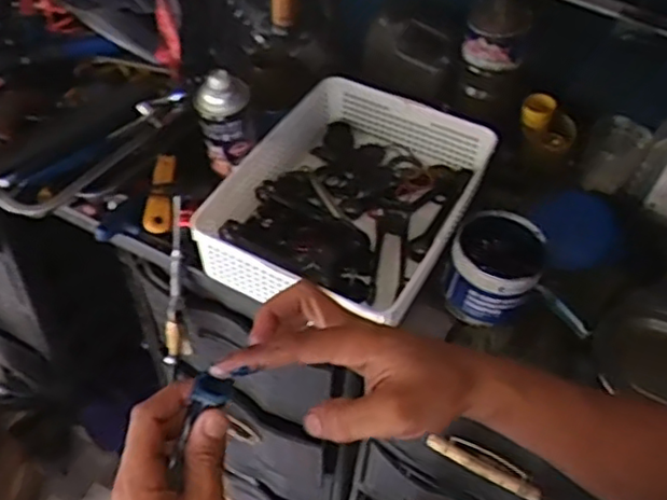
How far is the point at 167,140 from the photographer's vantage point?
0.934 m

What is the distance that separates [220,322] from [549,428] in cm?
51.1

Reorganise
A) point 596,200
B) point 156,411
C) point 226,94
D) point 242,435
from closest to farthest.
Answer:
point 156,411, point 226,94, point 596,200, point 242,435

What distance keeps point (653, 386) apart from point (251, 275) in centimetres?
45.7

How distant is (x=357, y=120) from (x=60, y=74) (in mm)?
396

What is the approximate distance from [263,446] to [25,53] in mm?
650

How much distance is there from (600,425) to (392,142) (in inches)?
22.03

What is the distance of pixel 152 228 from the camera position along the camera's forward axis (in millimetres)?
847

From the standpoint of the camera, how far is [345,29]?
0.941 meters

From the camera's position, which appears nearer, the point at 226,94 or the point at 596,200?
the point at 226,94

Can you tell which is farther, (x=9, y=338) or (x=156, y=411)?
(x=9, y=338)

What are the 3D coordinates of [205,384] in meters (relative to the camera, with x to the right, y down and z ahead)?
(-0.076, 0.080, 0.417)

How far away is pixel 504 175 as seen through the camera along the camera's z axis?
0.879 meters

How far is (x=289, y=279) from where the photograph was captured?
719 millimetres

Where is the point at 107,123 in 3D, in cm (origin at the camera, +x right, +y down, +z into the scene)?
(-29.0, -16.3, 90.2)

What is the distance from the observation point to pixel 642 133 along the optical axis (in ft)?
2.926

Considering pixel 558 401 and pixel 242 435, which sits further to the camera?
pixel 242 435

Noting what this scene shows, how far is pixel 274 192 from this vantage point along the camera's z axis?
84.5 cm

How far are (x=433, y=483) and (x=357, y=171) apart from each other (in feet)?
1.371

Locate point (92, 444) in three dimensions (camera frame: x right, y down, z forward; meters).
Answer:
(-0.523, 0.421, 1.523)

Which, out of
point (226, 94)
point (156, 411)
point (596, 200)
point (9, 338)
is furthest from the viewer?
point (9, 338)

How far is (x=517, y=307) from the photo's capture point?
77.5 centimetres

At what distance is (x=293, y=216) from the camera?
831 mm
